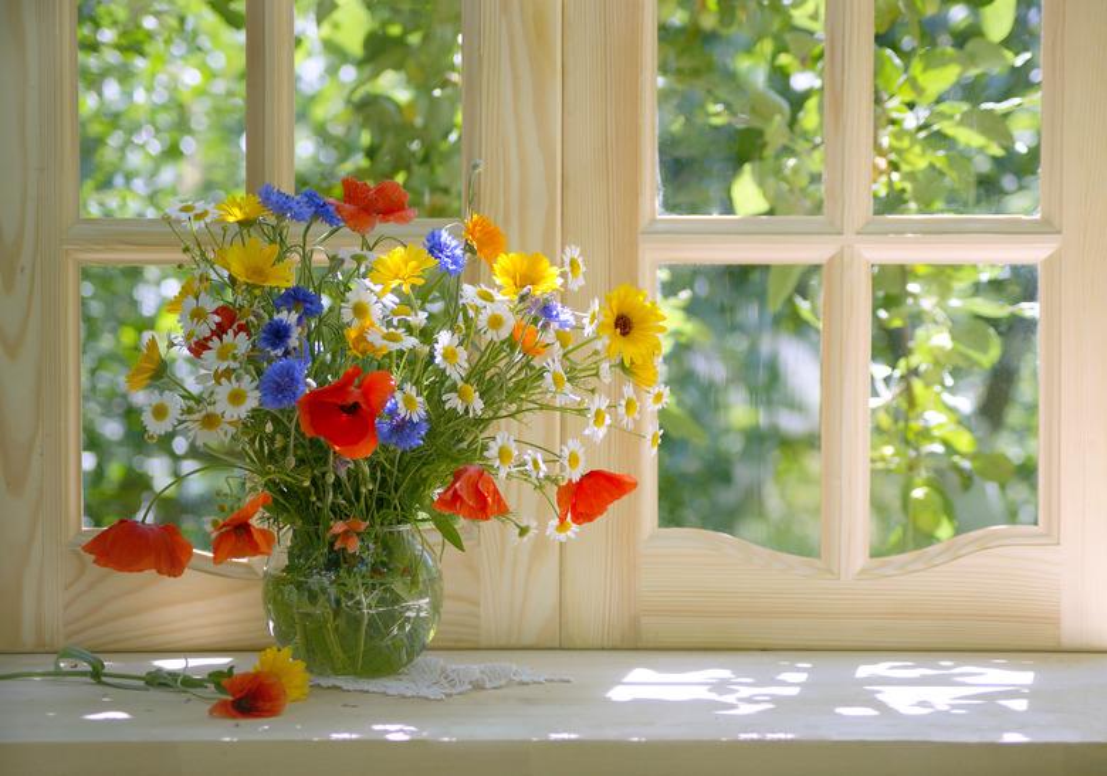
Please tell me the depth of the yellow daisy flower @ <632, 325> as seen from the camera.
[A] 0.43 metres [B] 0.23 metres [C] 0.80 metres [D] 1.51 metres
-> [D] 1.51 metres
What would a ruler say the orange poppy flower @ <141, 548> is, lengthwise?
[A] 0.08 metres [B] 0.04 metres
-> [A] 0.08 metres
How far off is the glass vase @ <356, 605> from whoever took this picture?
[A] 1.53 metres [B] 0.70 metres [C] 3.33 metres [D] 0.32 metres
-> [A] 1.53 metres
How far into the scene is the white lace cloth @ <442, 678>, counting from the camera?
[A] 2.71 metres [B] 1.58 metres [C] 0.92 metres
-> [B] 1.58 metres
